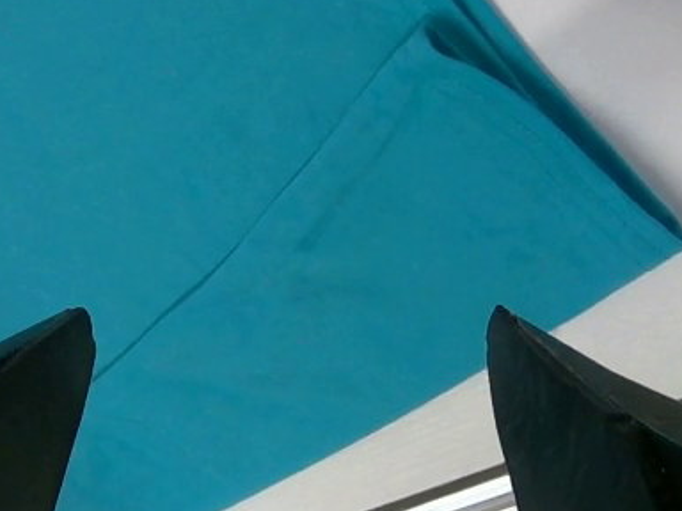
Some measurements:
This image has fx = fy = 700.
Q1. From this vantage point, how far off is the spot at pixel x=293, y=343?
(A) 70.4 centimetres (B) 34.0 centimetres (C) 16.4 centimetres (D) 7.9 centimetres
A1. (B)

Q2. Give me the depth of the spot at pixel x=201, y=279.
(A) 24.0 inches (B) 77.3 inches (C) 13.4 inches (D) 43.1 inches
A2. (C)

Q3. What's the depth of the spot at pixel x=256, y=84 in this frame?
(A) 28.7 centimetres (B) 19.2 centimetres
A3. (A)

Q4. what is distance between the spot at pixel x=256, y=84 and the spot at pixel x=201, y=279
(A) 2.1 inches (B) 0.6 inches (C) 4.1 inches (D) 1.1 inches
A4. (C)

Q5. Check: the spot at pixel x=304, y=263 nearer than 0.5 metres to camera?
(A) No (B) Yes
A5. (B)

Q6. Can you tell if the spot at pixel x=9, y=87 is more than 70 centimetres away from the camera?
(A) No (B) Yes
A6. (A)

